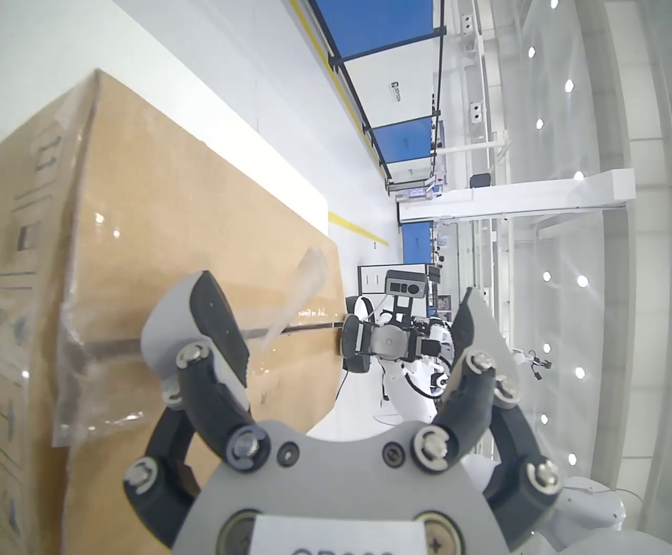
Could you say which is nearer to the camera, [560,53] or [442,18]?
[442,18]

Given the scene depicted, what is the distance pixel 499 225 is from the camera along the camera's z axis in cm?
706.7

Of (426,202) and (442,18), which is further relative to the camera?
(426,202)

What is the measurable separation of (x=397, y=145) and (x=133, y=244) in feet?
15.677

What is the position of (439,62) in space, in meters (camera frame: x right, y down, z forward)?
(1.045, -2.181, 2.403)

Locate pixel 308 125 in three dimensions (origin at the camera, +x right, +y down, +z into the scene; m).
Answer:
(-0.228, -1.253, 2.040)

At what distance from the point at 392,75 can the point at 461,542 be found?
3.496 m

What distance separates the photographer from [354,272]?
10.510 feet

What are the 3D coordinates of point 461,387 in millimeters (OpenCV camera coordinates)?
(37, 32, 72)

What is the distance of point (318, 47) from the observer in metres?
2.216

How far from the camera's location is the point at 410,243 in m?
7.276

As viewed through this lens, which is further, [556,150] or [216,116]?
[556,150]

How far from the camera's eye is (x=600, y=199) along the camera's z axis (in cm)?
449.0

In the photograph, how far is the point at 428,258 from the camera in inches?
280.57

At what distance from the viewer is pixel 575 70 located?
490.0 centimetres

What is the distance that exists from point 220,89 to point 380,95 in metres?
2.490

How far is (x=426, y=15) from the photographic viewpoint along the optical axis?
193.4 centimetres

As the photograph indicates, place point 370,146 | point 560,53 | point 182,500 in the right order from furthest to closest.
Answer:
point 560,53, point 370,146, point 182,500

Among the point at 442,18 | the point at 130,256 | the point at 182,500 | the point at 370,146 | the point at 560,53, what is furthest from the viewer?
the point at 560,53

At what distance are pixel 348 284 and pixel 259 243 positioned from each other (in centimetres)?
279.4

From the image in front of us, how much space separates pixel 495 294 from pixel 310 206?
8345 millimetres

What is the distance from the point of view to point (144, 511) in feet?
0.187

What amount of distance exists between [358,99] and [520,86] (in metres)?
6.139
